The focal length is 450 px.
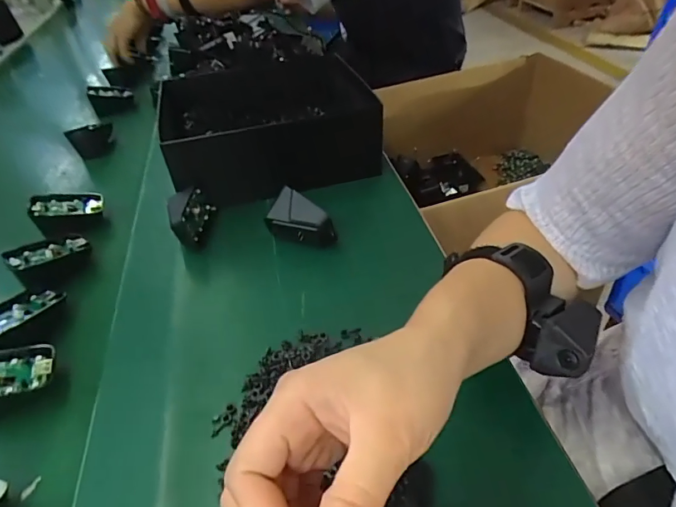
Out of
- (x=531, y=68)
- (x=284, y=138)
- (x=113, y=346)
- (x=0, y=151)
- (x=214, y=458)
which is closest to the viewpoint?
(x=214, y=458)

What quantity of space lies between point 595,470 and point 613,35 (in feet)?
7.805

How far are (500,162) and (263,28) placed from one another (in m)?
0.585

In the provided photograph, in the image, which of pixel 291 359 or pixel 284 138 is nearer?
pixel 291 359

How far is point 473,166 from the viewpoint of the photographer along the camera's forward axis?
100.5 centimetres

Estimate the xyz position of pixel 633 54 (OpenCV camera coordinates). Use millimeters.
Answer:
(1374, -924, 2073)

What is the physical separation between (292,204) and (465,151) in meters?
0.716

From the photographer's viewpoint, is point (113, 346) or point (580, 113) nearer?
point (113, 346)

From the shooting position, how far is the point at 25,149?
43.60 inches

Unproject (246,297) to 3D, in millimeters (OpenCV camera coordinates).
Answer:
(-90, 44, 439)

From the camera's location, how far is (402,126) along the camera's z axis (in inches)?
36.94

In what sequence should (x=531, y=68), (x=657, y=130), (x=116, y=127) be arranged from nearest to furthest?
(x=657, y=130)
(x=116, y=127)
(x=531, y=68)

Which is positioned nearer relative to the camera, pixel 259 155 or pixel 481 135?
pixel 259 155

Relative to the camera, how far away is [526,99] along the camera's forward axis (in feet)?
3.163

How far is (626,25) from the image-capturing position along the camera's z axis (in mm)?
2027

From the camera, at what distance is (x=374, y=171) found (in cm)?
51.6

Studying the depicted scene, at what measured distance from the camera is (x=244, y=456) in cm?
17.1

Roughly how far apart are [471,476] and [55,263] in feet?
1.266

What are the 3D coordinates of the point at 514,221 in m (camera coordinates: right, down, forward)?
(0.134, -0.024, 0.338)

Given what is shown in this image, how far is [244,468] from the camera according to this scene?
0.554ft

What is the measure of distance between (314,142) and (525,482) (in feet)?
1.156

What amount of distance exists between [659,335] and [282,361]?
0.230 m

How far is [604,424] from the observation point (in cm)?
29.1
